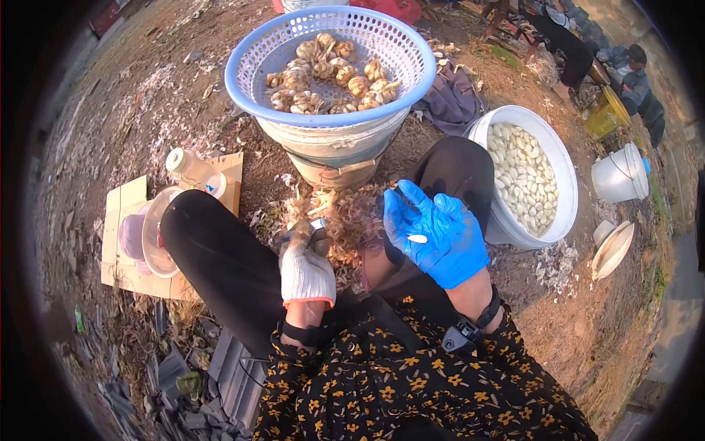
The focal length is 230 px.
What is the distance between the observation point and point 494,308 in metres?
0.25

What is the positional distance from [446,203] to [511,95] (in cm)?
110.6

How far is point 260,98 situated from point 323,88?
0.13 meters

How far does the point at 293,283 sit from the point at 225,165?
0.59 metres

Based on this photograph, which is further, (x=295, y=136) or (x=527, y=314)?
(x=527, y=314)

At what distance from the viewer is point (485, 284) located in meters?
0.24

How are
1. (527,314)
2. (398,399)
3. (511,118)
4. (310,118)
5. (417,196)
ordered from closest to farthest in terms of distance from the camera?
(398,399), (310,118), (417,196), (511,118), (527,314)

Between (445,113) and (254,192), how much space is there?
721 millimetres

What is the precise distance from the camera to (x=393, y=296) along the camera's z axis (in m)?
0.39

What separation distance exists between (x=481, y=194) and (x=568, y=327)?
1153 mm

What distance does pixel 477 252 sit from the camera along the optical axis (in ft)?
0.77

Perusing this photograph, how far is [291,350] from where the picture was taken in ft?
0.91

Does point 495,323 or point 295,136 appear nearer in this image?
point 495,323

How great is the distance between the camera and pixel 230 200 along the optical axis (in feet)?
1.94

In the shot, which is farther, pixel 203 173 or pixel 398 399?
pixel 203 173

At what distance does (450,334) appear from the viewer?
0.23 metres

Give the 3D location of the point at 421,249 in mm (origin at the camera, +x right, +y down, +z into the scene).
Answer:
(62, 33, 270)

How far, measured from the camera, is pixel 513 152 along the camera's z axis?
42.8 centimetres

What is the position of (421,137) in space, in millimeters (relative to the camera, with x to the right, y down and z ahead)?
(177, -300, 742)

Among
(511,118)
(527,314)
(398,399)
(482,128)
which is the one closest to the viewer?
(398,399)

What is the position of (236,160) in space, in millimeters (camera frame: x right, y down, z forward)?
(-456, -209, 645)

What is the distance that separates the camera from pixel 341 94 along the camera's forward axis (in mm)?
386

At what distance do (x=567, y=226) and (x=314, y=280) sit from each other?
53.1 centimetres
